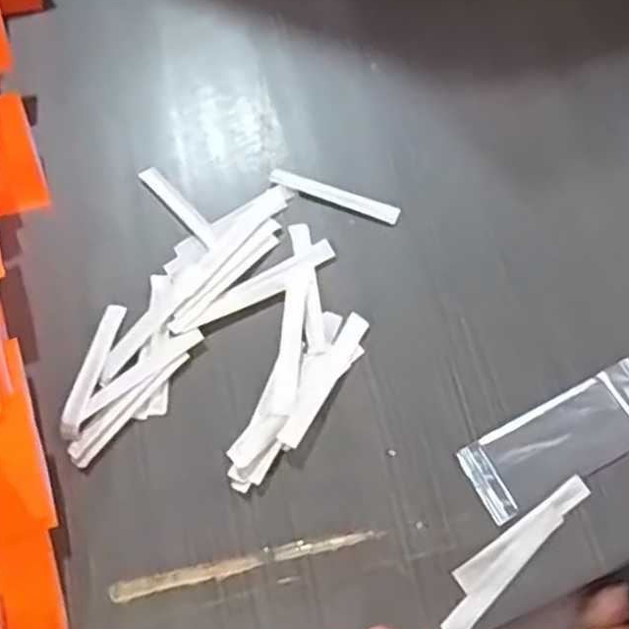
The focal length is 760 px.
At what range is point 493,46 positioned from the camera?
563 millimetres

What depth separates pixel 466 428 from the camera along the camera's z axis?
455 millimetres

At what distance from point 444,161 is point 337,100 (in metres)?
0.093

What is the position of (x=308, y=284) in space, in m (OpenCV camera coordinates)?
(-0.004, -0.019, 0.491)

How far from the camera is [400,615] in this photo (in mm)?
418

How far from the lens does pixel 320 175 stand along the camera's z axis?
52.7 cm

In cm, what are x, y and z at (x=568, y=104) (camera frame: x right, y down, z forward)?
(17.9, -14.8, 53.2)

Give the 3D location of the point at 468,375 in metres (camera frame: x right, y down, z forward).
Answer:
(0.094, 0.038, 0.466)

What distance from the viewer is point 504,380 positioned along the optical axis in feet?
1.523

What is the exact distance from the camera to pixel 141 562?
0.441 metres

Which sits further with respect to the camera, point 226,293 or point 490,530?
point 226,293

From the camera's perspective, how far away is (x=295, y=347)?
0.473 meters

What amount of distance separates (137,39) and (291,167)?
166 millimetres

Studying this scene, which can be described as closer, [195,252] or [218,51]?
[195,252]

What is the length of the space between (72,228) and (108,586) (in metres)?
0.233

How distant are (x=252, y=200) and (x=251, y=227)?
2.1 centimetres

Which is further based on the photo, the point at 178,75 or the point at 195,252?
the point at 178,75

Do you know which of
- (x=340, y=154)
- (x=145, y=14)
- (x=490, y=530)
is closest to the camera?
(x=490, y=530)

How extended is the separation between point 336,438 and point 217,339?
9.7 cm

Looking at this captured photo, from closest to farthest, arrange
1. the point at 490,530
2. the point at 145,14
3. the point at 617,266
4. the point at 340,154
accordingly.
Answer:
the point at 490,530
the point at 617,266
the point at 340,154
the point at 145,14

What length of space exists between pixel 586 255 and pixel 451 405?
0.132 m

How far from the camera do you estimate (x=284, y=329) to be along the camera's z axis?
476mm

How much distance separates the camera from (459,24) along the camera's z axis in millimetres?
569
